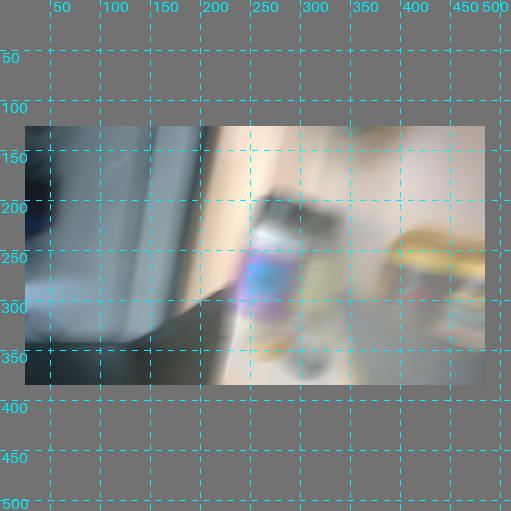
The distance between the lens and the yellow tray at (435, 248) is 18.8 cm.
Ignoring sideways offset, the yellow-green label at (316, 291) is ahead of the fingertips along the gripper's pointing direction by 7.4 cm.
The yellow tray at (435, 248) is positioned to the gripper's right.
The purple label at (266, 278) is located 6.5 cm from the end effector's fingertips.
